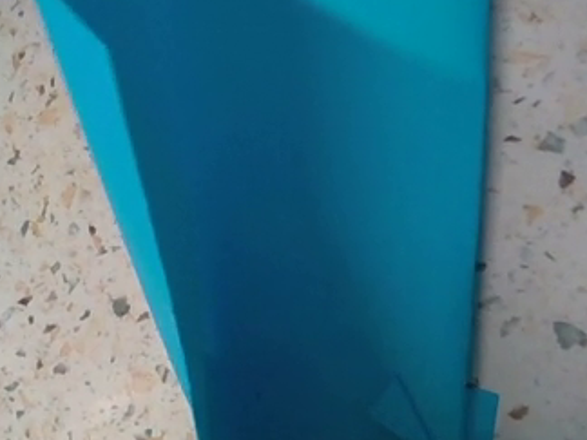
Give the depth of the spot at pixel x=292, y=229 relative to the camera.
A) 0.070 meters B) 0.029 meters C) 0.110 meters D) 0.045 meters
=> C
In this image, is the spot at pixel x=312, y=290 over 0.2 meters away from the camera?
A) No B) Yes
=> A
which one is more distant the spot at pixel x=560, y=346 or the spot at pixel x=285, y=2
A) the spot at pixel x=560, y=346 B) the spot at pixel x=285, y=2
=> B
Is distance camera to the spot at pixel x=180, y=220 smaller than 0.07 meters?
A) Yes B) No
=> B
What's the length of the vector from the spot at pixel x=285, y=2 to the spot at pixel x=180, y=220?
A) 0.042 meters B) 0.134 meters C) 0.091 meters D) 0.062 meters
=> A
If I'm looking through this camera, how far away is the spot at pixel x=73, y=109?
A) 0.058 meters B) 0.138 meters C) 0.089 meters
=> B
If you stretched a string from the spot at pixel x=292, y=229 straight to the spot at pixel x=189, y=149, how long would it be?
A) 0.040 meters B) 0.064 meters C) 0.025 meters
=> C
